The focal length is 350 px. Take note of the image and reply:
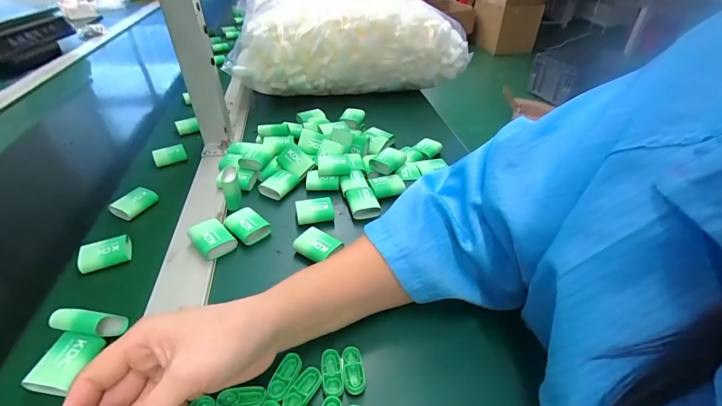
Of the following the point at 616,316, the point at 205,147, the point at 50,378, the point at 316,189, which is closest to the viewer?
the point at 616,316

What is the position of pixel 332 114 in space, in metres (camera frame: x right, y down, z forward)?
(-0.058, -0.179, 0.717)

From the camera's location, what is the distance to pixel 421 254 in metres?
0.29

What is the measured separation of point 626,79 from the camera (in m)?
0.25

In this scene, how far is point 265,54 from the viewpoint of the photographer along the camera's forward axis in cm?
55.9

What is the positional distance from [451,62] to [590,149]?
1.647ft

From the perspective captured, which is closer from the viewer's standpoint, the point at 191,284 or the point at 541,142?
the point at 541,142

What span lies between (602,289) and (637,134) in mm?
85

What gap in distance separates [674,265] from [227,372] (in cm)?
24.8

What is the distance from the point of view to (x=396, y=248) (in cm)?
28.6

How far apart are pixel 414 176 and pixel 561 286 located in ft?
0.89

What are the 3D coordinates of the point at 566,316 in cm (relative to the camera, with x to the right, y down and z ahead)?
(11.7, 6.5, 20.1)

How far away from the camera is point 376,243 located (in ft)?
0.96

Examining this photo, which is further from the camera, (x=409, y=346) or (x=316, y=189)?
(x=316, y=189)

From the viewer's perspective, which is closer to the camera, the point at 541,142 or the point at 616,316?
the point at 616,316

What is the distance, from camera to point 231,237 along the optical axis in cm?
36.7

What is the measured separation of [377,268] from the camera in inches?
11.00

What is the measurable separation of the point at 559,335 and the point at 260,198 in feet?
1.15

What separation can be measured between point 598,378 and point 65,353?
0.37m

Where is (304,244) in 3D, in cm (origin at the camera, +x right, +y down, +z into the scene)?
(-5.7, 4.3, 35.8)

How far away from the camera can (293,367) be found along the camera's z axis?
0.27m

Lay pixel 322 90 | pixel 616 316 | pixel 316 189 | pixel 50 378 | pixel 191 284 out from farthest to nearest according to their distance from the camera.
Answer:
pixel 322 90, pixel 316 189, pixel 191 284, pixel 50 378, pixel 616 316

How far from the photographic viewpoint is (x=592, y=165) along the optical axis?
0.21 meters
